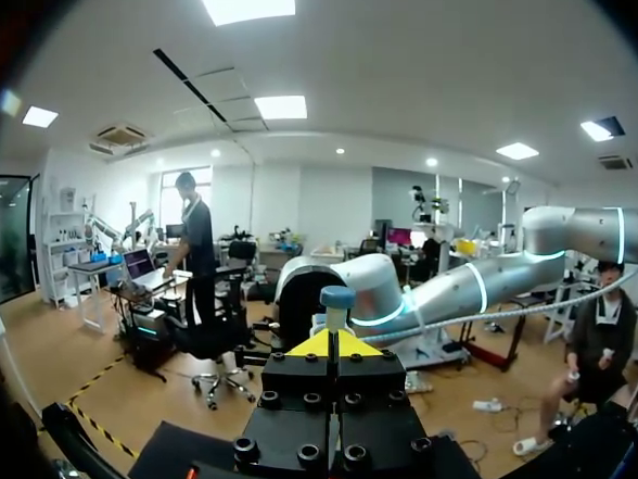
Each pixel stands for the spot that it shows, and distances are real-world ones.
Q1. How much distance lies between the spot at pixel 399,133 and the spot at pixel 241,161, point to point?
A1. roughly 3.27 metres

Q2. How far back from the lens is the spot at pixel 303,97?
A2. roughly 2.22 metres

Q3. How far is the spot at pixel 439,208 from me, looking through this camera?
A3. roughly 1.88 metres

